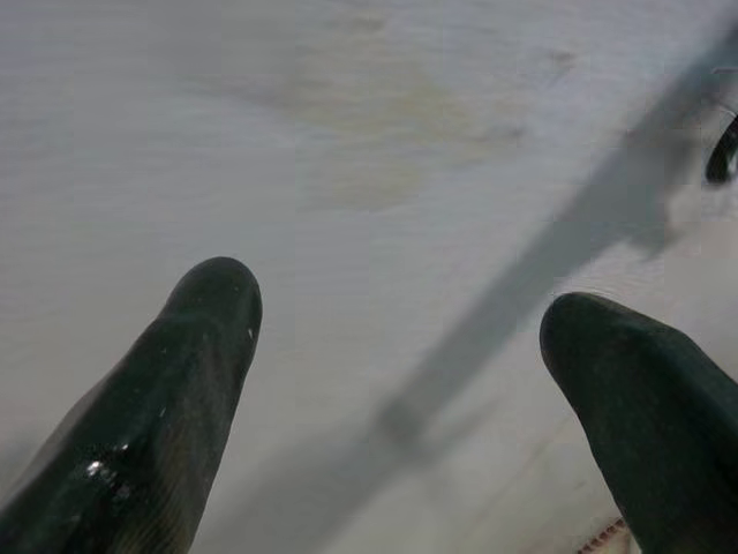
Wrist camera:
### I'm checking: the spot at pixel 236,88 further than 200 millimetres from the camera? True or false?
false

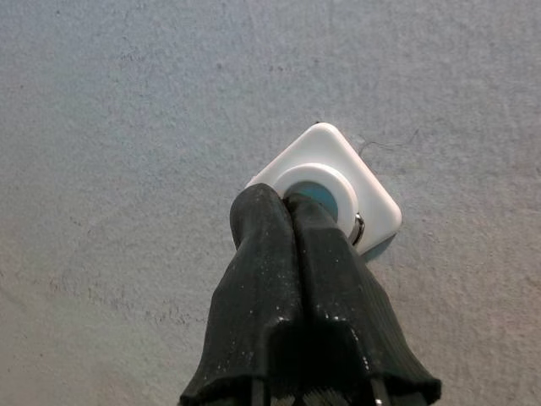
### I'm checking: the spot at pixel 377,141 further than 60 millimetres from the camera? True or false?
true

